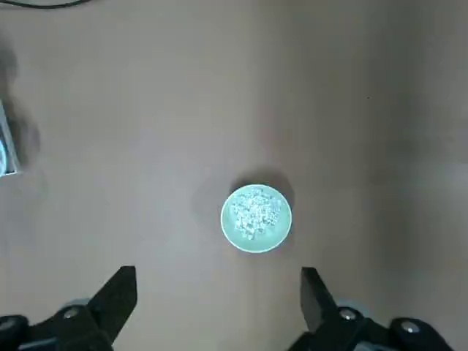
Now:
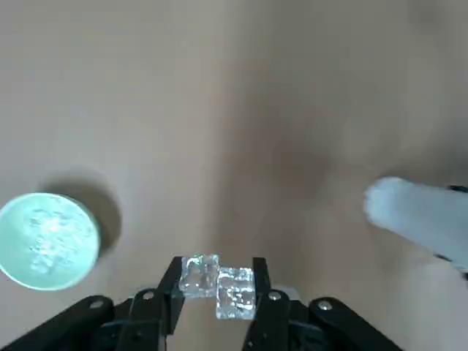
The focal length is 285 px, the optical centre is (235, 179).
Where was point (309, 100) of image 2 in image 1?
[429, 82]
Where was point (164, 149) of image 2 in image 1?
[320, 140]
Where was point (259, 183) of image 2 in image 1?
[395, 154]
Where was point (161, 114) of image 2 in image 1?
[315, 114]
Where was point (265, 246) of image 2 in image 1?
[404, 203]
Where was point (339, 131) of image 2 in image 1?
[457, 102]
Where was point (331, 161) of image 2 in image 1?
[452, 127]
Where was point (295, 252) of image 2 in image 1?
[429, 204]
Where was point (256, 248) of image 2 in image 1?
[397, 205]
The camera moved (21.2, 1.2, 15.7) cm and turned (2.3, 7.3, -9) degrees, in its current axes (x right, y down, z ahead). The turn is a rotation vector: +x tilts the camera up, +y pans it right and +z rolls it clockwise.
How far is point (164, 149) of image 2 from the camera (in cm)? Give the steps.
Match in image 1: (320, 140)
Lens distortion: small
Corrected for the turn = (320, 140) rotated by (-2.3, -7.3, 9) degrees = (286, 163)
Parallax in x = 286 - 164 = 122 px
Pixels from centre = 286 - 235 = 51 px
Depth = (focal length * move right - pixels from centre * move ahead) / parallax = (285 * 21.2 - 51 * 15.7) / 122 = (6042 - 800.7) / 122 = 5241.3 / 122 = 43.0 cm
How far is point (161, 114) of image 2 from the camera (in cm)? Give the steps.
Match in image 1: (315, 114)
Lens distortion: small
Corrected for the turn = (315, 114) rotated by (-2.3, -7.3, 9) degrees = (285, 138)
Parallax in x = 285 - 161 = 124 px
Pixels from centre = 285 - 235 = 50 px
Depth = (focal length * move right - pixels from centre * move ahead) / parallax = (285 * 21.2 - 50 * 15.7) / 124 = (6042 - 785) / 124 = 5257 / 124 = 42.4 cm
